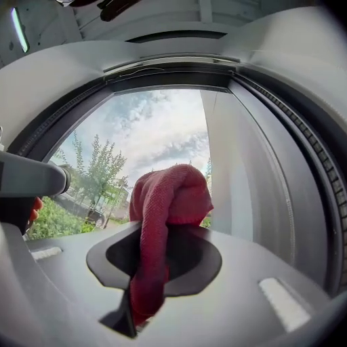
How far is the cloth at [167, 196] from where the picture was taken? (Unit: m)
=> 0.073 metres
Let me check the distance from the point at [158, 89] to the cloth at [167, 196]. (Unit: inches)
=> 24.7 inches
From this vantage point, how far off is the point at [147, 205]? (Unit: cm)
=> 7.0 centimetres
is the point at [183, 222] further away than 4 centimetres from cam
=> yes
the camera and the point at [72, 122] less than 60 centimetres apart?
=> yes
